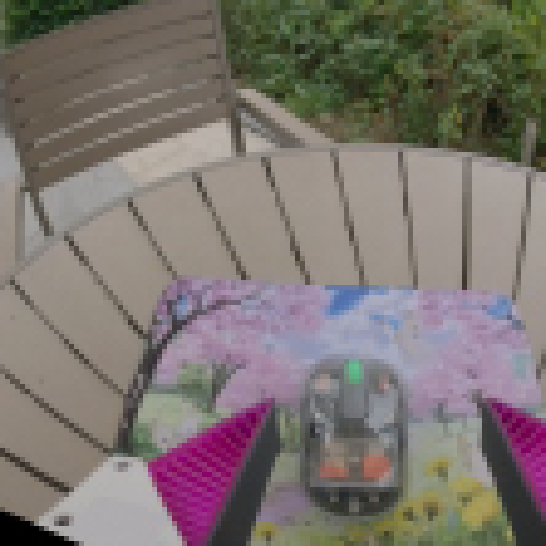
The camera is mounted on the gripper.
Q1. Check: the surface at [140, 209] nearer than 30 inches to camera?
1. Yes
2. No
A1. 1. Yes

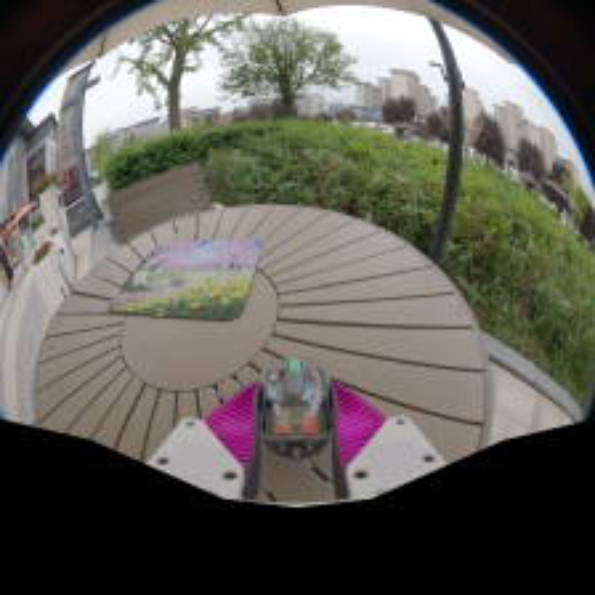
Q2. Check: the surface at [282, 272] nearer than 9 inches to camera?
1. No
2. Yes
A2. 1. No

